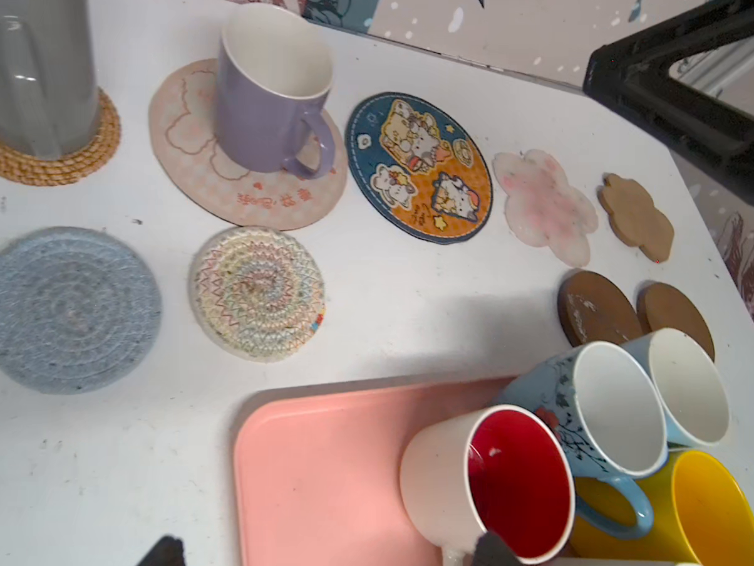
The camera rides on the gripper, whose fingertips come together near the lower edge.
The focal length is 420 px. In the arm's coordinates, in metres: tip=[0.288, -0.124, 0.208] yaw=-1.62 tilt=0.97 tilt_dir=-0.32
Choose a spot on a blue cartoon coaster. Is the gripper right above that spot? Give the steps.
Blue cartoon coaster: pixel (418, 165)
Going straight down, the gripper lands at: (208, 537)
Error right in the image ≈ 0.178 m
Error up in the image ≈ 0.332 m
Image right, in the arm's axes = (cos(yaw), sin(yaw)) = (cos(-1.62), sin(-1.62)) = (-0.049, -0.999)
Image up, in the arm's axes = (-sin(yaw), cos(yaw)) = (0.999, -0.049)
Move = error right × image right + error up × image up = 0.178 × (-0.049, -0.999) + 0.332 × (0.999, -0.049) = (0.323, -0.194) m
New position = tip + move = (0.288, -0.124) + (0.323, -0.194) = (0.611, -0.318) m
Length of the move = √(0.323² + (-0.194)²) = 0.377 m
Lined up (within 0.02 m)? 0.377 ≥ 0.02, so no
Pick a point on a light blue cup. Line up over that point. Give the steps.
Light blue cup: pixel (618, 434)
Going straight down, the gripper lands at: (208, 537)
Error right in the image ≈ 0.264 m
Error up in the image ≈ 0.061 m
Image right, in the arm's axes = (cos(yaw), sin(yaw)) = (cos(-1.62), sin(-1.62)) = (-0.049, -0.999)
Image up, in the arm's axes = (-sin(yaw), cos(yaw)) = (0.999, -0.049)
Move = error right × image right + error up × image up = 0.264 × (-0.049, -0.999) + 0.061 × (0.999, -0.049) = (0.048, -0.267) m
New position = tip + move = (0.288, -0.124) + (0.048, -0.267) = (0.336, -0.391) m
Length of the move = √(0.048² + (-0.267)²) = 0.271 m
Lined up before the move (within 0.02 m)? 0.271 ≥ 0.02, so no
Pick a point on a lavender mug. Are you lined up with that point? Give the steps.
Lavender mug: pixel (275, 60)
Going straight down, the gripper lands at: (208, 537)
Error right in the image ≈ 0.007 m
Error up in the image ≈ 0.338 m
Image right, in the arm's axes = (cos(yaw), sin(yaw)) = (cos(-1.62), sin(-1.62)) = (-0.049, -0.999)
Image up, in the arm's axes = (-sin(yaw), cos(yaw)) = (0.999, -0.049)
Move = error right × image right + error up × image up = 0.007 × (-0.049, -0.999) + 0.338 × (0.999, -0.049) = (0.337, -0.024) m
New position = tip + move = (0.288, -0.124) + (0.337, -0.024) = (0.625, -0.148) m
Length of the move = √(0.337² + (-0.024)²) = 0.338 m
Lined up (within 0.02 m)? 0.338 ≥ 0.02, so no
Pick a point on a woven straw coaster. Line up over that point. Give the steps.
Woven straw coaster: pixel (12, 165)
Going straight down, the gripper lands at: (208, 537)
Error right in the image ≈ -0.161 m
Error up in the image ≈ 0.218 m
Image right, in the arm's axes = (cos(yaw), sin(yaw)) = (cos(-1.62), sin(-1.62)) = (-0.049, -0.999)
Image up, in the arm's axes = (-sin(yaw), cos(yaw)) = (0.999, -0.049)
Move = error right × image right + error up × image up = -0.161 × (-0.049, -0.999) + 0.218 × (0.999, -0.049) = (0.226, 0.150) m
New position = tip + move = (0.288, -0.124) + (0.226, 0.150) = (0.514, 0.026) m
Length of the move = √(0.226² + 0.150²) = 0.271 m
Lined up before the move (within 0.02 m)? 0.271 ≥ 0.02, so no
